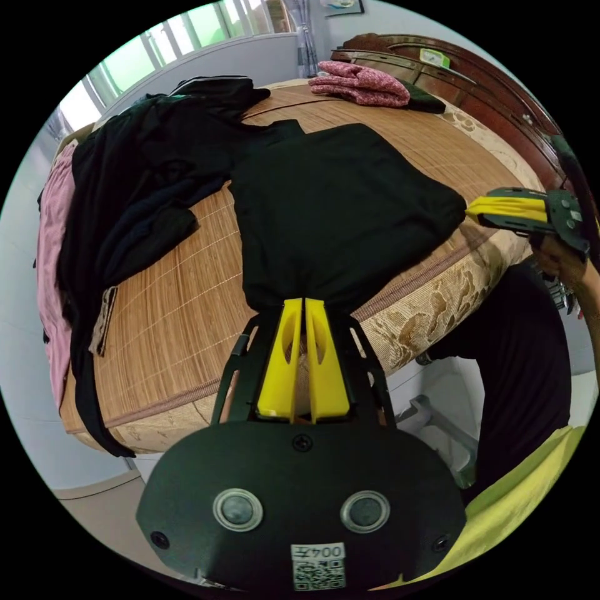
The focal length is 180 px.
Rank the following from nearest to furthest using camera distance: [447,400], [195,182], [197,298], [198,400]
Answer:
1. [198,400]
2. [197,298]
3. [195,182]
4. [447,400]

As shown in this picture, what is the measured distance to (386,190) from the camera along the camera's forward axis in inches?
7.82

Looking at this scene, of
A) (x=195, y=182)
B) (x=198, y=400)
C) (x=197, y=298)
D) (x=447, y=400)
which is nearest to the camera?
(x=198, y=400)

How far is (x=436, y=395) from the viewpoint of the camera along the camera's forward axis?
0.674 m

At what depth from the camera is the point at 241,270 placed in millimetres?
230

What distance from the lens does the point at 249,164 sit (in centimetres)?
23.3

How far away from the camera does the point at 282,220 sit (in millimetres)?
199

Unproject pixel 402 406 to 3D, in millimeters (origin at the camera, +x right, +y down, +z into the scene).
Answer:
(489, 488, 688)

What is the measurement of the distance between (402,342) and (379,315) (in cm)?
4.9

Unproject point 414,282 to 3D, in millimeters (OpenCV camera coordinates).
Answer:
(144, -30, 196)

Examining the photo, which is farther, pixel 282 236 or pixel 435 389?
pixel 435 389

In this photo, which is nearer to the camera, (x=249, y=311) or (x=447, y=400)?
(x=249, y=311)

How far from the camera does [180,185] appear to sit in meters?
0.258

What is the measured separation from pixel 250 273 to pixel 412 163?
1.386 ft

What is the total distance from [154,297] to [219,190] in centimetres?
24.2

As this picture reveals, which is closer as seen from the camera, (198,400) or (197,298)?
(198,400)

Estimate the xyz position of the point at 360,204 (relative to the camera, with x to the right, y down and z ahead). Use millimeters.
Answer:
(76, -129, 195)

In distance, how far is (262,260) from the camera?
0.659 feet

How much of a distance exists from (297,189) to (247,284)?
5.65 inches

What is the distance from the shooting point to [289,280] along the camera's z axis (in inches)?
7.42

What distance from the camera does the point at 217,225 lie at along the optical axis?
0.262m

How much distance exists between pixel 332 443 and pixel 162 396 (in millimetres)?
266

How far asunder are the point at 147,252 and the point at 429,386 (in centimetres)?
115.8
